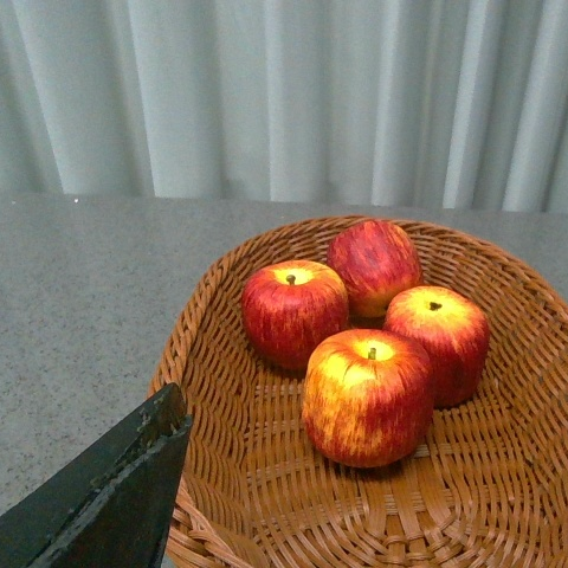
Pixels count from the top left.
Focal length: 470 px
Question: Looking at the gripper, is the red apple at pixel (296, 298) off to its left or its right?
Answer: left

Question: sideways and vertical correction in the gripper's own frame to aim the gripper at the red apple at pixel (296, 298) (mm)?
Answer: 30 left, then 81 down

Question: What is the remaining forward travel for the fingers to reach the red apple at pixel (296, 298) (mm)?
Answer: 173

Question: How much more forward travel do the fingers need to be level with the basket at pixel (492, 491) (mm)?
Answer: 81

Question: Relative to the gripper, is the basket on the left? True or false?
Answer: False

